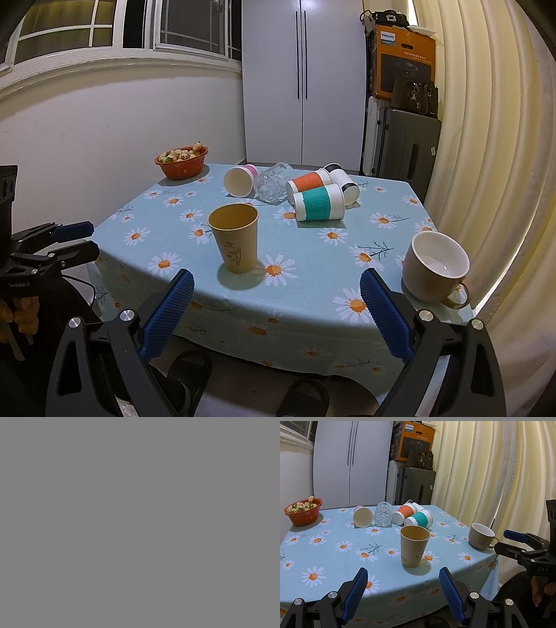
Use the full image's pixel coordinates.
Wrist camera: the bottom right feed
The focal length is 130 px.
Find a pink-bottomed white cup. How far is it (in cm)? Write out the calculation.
Position in the image: (362, 517)
Edge pixels: (352, 516), (373, 516)
Span in the image = 373 − 352 = 21 px
Real span ≈ 7.3 cm
Distance = focal length × real span / span in the image = 130 × 7.3 / 21 = 45.2 cm
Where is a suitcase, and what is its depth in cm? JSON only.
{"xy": [416, 484], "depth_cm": 132.2}
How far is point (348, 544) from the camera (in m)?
0.361
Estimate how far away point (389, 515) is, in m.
0.468
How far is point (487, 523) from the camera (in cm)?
88.6
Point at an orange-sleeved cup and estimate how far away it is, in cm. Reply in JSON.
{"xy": [404, 513], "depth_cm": 48.6}
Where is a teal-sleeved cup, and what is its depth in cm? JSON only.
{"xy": [419, 520], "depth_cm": 44.7}
